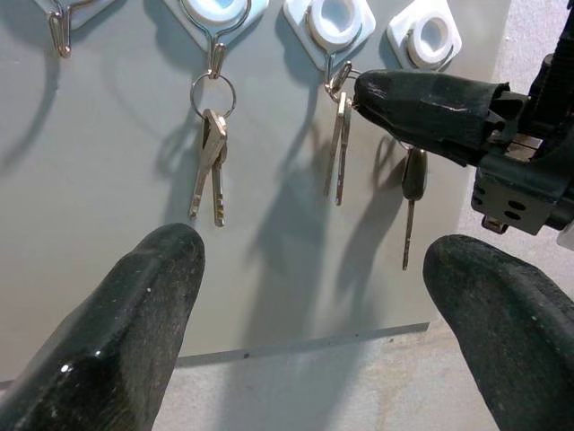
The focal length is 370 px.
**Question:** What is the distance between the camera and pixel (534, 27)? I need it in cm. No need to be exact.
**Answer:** About 24 centimeters.

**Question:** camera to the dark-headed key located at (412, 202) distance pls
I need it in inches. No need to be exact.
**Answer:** About 9 inches.

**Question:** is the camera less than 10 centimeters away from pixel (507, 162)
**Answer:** Nope.

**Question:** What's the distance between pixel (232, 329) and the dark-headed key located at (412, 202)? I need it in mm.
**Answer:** About 135 millimeters.

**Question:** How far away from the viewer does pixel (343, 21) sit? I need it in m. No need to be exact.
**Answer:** About 0.19 meters.

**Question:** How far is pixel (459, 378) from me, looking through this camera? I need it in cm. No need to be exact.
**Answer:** About 32 centimeters.

